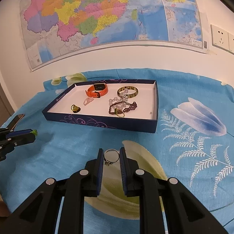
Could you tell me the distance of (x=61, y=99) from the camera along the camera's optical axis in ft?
1.110

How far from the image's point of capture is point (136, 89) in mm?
319

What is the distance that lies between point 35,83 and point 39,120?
51.7 centimetres

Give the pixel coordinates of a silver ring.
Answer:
[111,157]

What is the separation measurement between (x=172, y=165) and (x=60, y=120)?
10.48 inches

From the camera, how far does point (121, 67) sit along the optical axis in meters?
0.405

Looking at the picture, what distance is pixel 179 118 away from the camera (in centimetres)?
21.5

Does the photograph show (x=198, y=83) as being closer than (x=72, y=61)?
Yes

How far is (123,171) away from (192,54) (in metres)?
0.430

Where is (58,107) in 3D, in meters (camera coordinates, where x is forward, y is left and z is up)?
(0.313, 0.183, 0.032)

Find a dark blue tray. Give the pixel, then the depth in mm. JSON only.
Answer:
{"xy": [103, 122], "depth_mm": 215}

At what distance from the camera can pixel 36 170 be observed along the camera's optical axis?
152 mm

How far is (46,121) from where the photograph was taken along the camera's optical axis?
0.277 m

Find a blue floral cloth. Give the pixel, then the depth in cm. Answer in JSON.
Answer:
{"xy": [191, 144], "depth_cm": 16.1}

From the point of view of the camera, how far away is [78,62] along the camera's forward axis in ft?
1.432

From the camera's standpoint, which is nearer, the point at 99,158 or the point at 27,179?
the point at 99,158

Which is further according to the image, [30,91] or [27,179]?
[30,91]

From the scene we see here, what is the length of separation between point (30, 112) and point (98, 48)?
1.220 feet

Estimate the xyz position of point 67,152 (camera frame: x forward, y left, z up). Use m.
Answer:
(0.184, 0.092, -0.066)

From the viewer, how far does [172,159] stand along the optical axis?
147 mm
